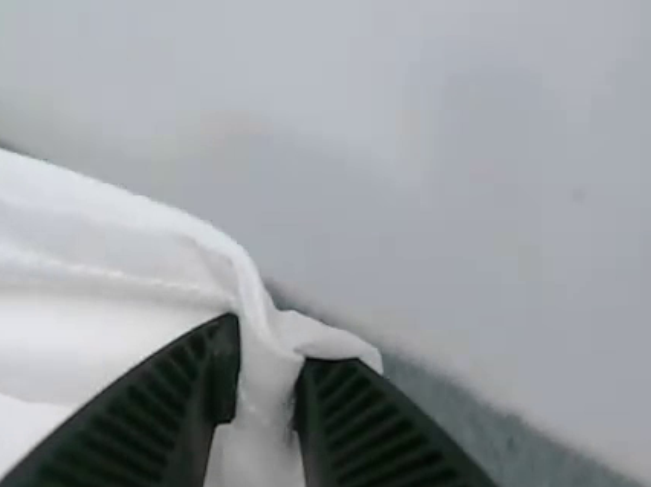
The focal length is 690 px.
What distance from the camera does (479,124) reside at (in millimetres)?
263

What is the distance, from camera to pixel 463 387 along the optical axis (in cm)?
35.7

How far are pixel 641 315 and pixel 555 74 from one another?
13.1 cm

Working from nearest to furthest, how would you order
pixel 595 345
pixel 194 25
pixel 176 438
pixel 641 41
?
pixel 176 438 → pixel 641 41 → pixel 194 25 → pixel 595 345

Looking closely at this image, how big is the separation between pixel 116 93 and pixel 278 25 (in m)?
0.085

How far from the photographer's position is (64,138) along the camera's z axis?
318 millimetres

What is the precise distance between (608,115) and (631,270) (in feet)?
0.264

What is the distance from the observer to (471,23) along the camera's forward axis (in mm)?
235

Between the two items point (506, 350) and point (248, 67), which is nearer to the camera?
point (248, 67)

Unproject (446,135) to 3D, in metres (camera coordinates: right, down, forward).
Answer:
(0.048, -0.043, 0.270)

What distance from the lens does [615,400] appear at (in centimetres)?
35.5

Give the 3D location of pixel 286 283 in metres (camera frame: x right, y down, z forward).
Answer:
(-0.020, 0.020, 0.345)

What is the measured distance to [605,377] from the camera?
0.346m

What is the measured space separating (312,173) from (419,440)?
8.35 inches

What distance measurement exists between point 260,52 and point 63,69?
0.091 metres

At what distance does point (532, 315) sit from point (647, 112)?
11.8 cm

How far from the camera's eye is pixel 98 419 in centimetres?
9.4

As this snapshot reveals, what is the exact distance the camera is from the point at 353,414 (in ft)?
0.341

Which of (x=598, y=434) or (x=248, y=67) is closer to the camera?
(x=248, y=67)

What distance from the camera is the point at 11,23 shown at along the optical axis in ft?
0.915

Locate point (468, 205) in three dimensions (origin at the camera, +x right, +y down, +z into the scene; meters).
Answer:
(0.060, -0.016, 0.292)

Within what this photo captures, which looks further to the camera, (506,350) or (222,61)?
(506,350)

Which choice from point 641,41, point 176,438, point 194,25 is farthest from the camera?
point 194,25
